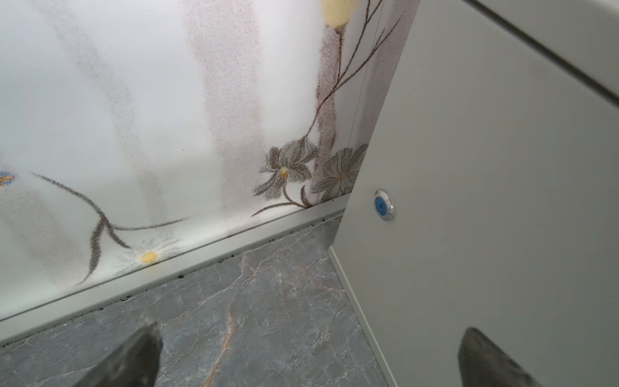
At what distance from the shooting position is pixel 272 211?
1.491 feet

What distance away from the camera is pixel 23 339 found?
0.329 m

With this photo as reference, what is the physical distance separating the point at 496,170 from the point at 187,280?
351mm

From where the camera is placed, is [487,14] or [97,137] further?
[97,137]

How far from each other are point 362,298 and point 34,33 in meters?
0.362

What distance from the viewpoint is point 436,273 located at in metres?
0.225

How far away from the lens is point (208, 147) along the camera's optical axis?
31.4 cm

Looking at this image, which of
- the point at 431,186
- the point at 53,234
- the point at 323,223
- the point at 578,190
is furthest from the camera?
the point at 323,223

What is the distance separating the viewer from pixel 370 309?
0.349 meters

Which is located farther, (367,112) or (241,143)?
(367,112)

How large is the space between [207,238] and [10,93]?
10.32 inches

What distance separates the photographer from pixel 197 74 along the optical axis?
0.819ft

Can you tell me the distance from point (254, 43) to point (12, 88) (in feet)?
0.565

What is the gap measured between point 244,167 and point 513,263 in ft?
0.920

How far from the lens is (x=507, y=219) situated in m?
0.160

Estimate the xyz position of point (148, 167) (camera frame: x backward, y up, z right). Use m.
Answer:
(-0.297, 0.025, -0.160)

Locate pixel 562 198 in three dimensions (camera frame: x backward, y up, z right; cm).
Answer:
(-13.2, -0.2, 10.9)

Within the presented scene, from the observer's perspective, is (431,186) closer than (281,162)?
Yes

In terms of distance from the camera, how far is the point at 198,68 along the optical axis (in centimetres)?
24.7

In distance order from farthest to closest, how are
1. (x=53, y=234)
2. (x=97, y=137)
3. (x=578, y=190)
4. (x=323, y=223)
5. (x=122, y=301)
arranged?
(x=323, y=223), (x=122, y=301), (x=53, y=234), (x=97, y=137), (x=578, y=190)

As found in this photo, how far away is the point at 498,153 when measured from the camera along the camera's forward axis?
0.153 m

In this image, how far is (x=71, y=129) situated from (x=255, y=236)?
24.9 cm

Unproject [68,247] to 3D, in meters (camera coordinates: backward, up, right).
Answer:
(-0.323, -0.052, -0.256)
